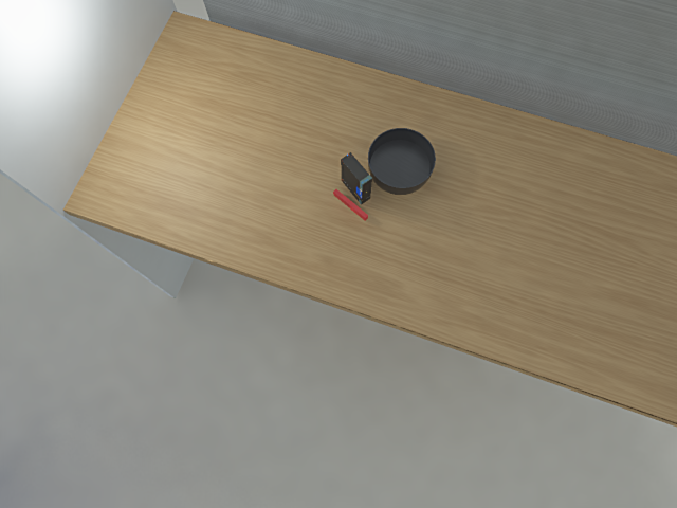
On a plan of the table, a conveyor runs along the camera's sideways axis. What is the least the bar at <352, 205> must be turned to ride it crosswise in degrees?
roughly 44°
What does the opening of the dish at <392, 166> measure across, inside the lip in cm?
roughly 14.4 centimetres
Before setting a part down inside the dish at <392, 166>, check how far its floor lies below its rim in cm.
roughly 4.2 centimetres
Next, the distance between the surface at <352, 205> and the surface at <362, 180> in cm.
roughly 9.0 centimetres
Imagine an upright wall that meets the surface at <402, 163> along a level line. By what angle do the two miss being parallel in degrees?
roughly 90°
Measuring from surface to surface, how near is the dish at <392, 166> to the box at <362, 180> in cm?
roughly 2.7 centimetres
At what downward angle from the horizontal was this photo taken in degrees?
roughly 72°
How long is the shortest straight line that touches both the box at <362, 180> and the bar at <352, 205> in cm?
roughly 1.4 centimetres
